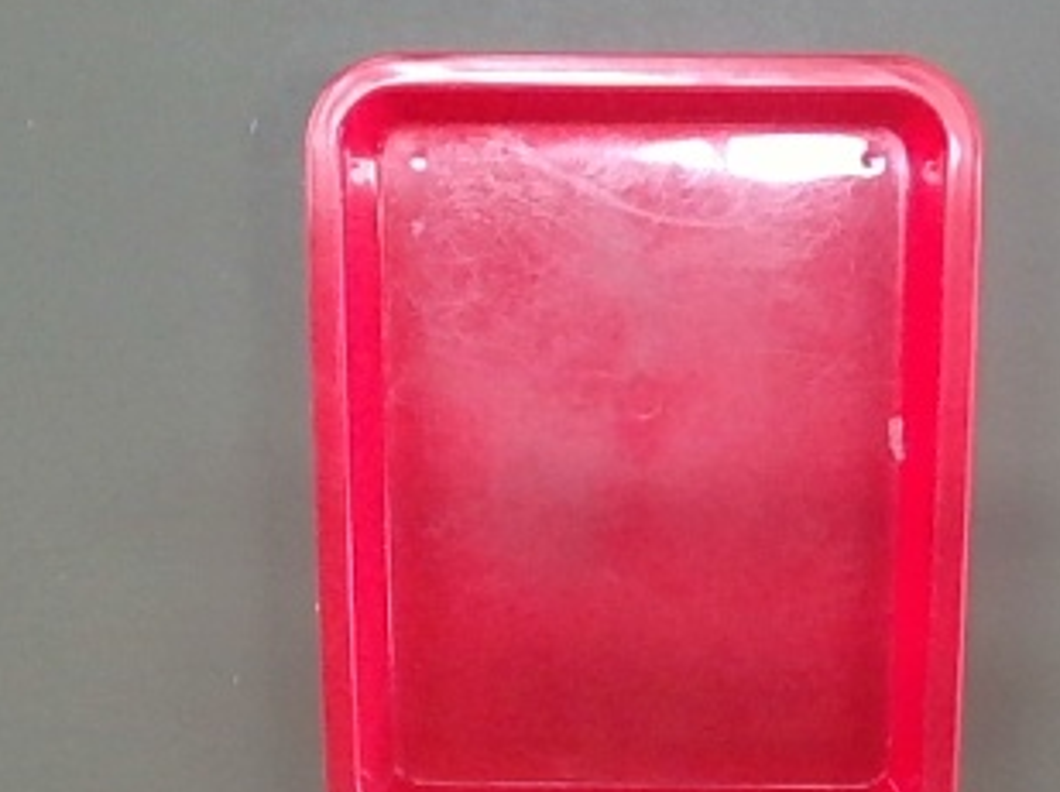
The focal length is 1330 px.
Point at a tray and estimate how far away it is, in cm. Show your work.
Position in the image: (643, 303)
Endpoints: (317, 459), (969, 459)
Apparent span = 969 - 317 = 652 px
True span ~ 26.5 cm
Distance = focal length * true span / apparent span = 1330 * 26.5 / 652 = 54.1 cm
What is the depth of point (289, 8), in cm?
54.1
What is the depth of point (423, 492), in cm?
56.8
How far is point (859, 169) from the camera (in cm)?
54.7
